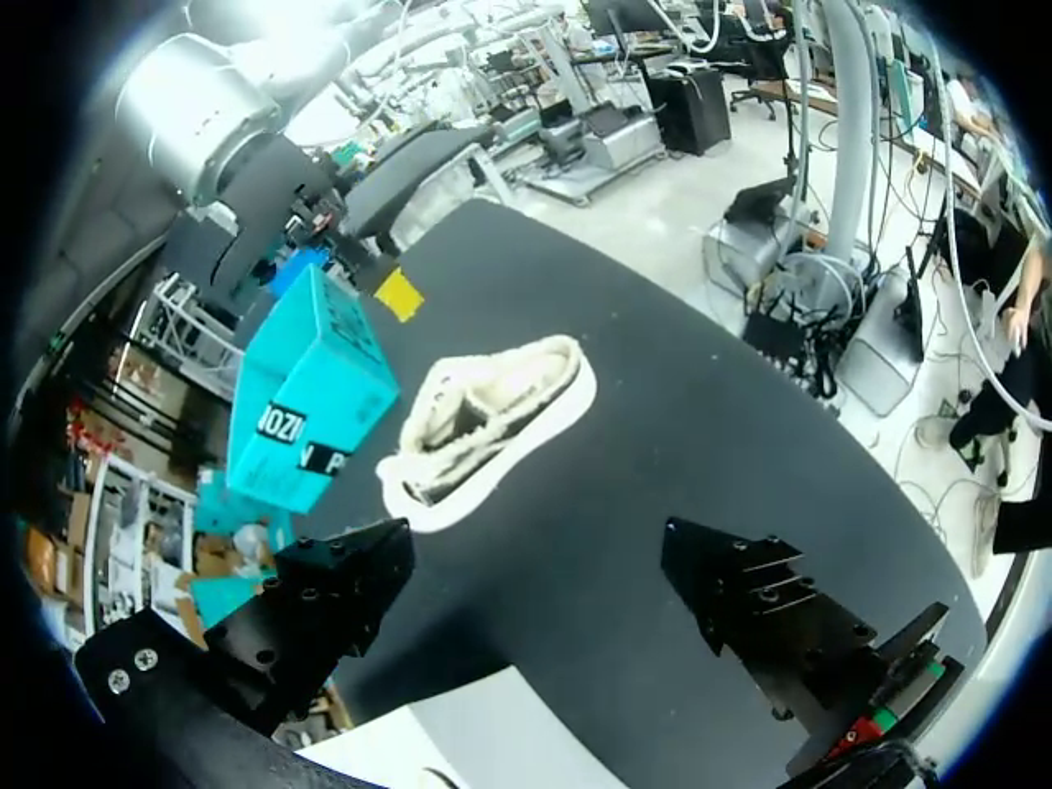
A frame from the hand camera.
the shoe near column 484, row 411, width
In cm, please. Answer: 12.5 cm
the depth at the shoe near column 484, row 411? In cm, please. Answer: 30.4 cm
